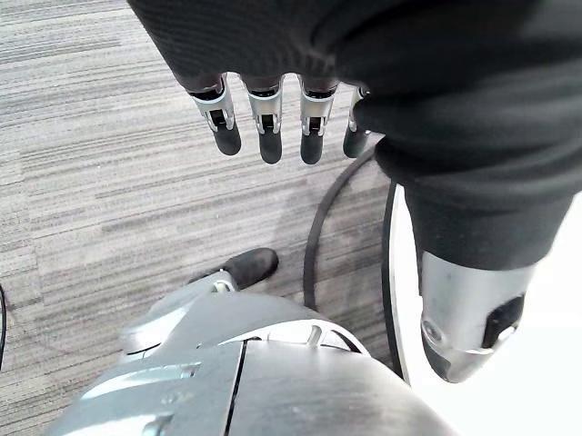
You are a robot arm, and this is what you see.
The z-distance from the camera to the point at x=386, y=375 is 9.6 centimeters.
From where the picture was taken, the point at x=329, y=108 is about 15.4 centimeters away.
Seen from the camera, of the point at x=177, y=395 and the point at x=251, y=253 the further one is the point at x=251, y=253.
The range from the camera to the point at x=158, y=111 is 55.6 centimeters.
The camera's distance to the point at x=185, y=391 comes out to 8.6 centimeters.
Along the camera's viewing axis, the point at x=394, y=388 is 8.8 centimeters out.
